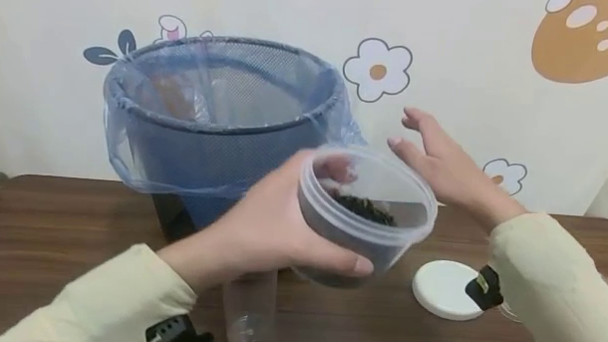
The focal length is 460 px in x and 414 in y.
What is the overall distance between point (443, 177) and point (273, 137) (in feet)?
0.521

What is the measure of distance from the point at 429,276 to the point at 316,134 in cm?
28.7

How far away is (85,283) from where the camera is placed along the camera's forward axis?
26.9cm

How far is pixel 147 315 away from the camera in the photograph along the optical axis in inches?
10.39

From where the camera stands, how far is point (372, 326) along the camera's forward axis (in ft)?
1.784

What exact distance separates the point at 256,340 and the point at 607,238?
0.592m

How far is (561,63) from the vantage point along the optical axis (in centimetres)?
61.2

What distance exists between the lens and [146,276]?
269 mm

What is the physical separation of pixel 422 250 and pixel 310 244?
16.67 inches

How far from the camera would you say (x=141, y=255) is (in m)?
0.279

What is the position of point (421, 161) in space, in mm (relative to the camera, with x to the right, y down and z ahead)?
(105, -9, 421)

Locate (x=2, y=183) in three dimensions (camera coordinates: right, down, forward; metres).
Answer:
(-0.463, 0.022, 0.724)

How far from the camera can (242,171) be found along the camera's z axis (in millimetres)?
462

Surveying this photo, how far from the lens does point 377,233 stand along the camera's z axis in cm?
29.4

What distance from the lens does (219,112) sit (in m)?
0.628

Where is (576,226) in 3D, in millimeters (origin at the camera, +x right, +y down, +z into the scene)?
(452, 101, 756)
